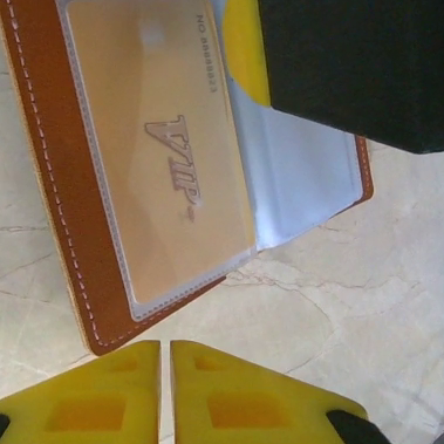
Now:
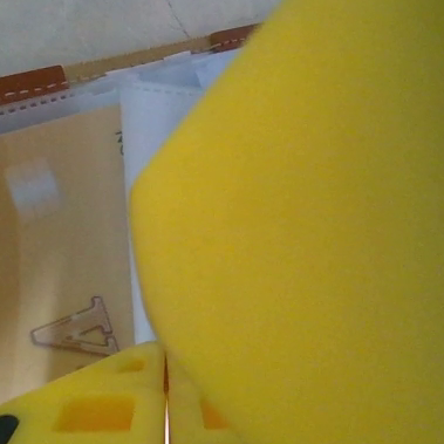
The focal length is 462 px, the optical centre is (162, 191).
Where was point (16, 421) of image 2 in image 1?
on the gripper
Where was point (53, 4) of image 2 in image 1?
out of view
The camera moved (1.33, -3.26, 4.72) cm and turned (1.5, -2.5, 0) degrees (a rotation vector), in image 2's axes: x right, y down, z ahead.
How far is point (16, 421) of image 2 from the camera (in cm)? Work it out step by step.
Same point in image 1: it moves with the camera, so can't triangulate
Depth ≈ 6.2 cm
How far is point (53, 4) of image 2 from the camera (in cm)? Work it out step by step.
Same point in image 1: out of view, so can't triangulate
Depth ≈ 9.8 cm
